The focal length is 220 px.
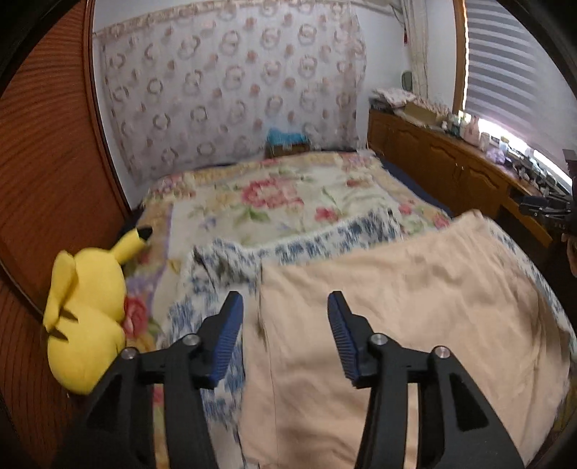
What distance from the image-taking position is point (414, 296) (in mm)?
234

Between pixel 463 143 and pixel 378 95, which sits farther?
pixel 378 95

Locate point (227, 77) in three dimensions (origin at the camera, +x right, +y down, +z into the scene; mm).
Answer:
(-465, -1279, 1366)

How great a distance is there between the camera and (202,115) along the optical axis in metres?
1.500

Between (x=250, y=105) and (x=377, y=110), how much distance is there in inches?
47.43

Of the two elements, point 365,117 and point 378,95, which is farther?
point 365,117

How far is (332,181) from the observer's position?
3.467 ft

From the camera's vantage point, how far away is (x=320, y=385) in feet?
0.506

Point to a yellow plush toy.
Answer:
(87, 314)

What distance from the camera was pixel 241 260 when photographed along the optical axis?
1.863ft

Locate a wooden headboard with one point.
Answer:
[47, 173]

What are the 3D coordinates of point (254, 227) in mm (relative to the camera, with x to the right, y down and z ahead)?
(-114, -44, 793)

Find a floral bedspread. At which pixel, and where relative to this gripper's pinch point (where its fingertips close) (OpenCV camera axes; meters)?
(271, 202), offset (-0.063, -0.191, 0.790)

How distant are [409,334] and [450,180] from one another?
1.529 meters

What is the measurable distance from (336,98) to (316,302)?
2.020 m

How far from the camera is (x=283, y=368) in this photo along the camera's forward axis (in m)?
0.165

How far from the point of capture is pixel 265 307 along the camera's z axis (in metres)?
0.213

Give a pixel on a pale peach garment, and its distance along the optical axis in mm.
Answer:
(397, 306), 227 mm

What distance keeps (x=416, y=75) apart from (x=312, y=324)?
2268 mm

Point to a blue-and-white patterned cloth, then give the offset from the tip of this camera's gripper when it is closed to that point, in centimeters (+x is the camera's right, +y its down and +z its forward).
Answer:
(325, 238), offset (12.7, -3.9, 58.4)

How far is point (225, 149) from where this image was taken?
1.747 metres

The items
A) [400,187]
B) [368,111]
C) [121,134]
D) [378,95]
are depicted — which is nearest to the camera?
[400,187]
